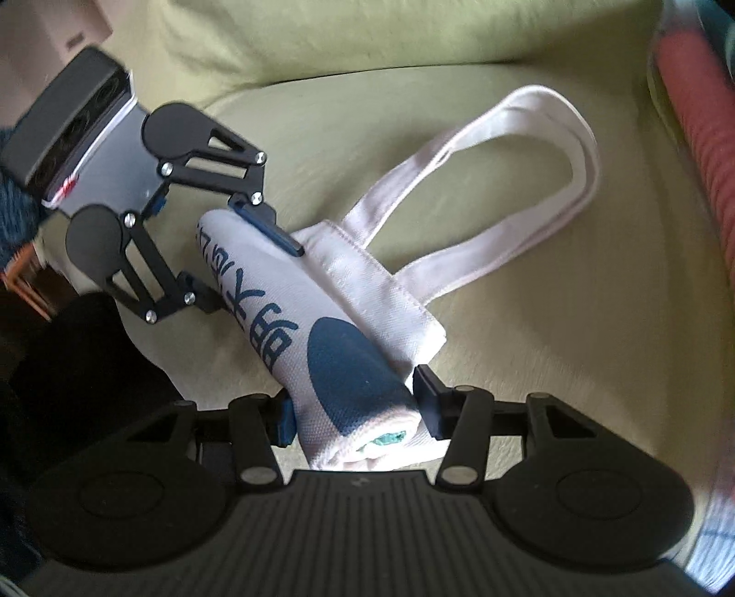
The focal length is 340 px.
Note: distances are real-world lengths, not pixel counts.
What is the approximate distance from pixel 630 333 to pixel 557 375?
0.06 metres

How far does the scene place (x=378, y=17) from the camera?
1.357 ft

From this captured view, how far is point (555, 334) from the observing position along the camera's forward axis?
0.579 ft

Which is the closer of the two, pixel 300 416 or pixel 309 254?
pixel 300 416

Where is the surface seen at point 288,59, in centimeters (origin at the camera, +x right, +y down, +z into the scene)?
(-14.6, -48.8, 56.5)

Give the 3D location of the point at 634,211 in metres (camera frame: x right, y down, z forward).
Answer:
(0.227, -0.072, 0.209)

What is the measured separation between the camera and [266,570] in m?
0.03

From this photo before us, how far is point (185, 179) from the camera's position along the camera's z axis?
0.19 meters

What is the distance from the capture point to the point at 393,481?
55 mm

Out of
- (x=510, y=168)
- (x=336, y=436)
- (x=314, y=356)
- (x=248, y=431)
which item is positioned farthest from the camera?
(x=510, y=168)

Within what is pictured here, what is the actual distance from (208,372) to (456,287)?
0.19m

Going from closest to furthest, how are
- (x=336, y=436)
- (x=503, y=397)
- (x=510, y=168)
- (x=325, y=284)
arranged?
(x=336, y=436), (x=503, y=397), (x=325, y=284), (x=510, y=168)

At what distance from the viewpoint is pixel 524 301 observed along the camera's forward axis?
0.19 m

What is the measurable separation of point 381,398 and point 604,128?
0.38 metres

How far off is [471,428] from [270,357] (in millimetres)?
94

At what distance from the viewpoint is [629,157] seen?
24.2 centimetres

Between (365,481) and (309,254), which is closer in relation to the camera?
(365,481)

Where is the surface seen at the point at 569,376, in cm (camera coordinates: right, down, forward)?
(11.6, 4.4, 16.1)

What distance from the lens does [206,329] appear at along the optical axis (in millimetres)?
248

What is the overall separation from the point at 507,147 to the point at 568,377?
0.654 ft

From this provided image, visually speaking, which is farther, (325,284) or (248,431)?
(325,284)

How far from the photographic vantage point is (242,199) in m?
0.21

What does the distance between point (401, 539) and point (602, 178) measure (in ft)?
1.04
